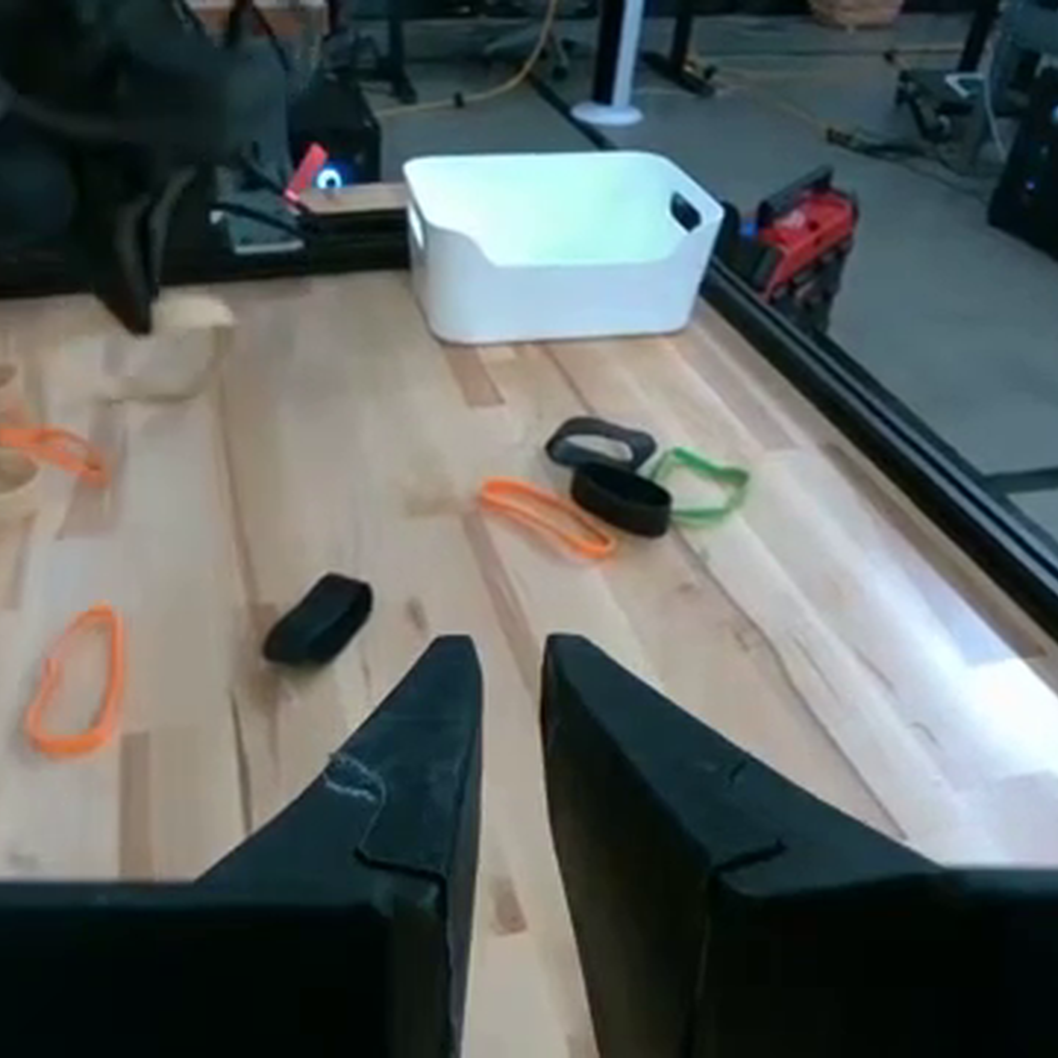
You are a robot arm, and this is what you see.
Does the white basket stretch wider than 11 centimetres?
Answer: yep
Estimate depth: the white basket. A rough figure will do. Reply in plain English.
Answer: By my estimate, the white basket is 60 centimetres from the camera.
